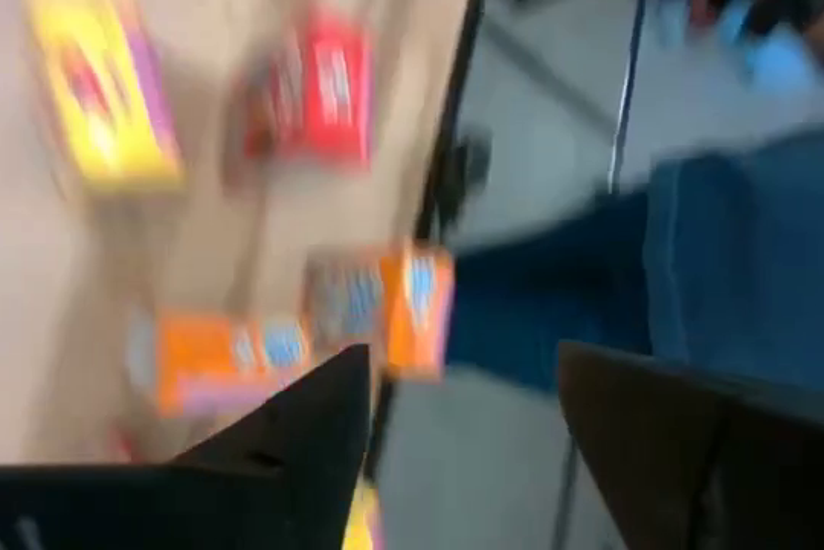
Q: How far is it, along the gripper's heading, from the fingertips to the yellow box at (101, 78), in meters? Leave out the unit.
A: 0.107
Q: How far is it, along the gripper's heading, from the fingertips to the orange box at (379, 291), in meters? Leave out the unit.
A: 0.179
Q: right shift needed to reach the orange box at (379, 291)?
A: no
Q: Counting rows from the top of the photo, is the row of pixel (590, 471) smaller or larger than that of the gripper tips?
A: larger
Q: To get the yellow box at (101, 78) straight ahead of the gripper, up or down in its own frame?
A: up
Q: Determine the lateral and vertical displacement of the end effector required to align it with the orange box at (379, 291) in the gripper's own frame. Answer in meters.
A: left 0.033 / down 0.052
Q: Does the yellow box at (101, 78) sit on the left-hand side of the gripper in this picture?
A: yes
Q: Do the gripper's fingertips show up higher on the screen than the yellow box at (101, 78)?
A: no
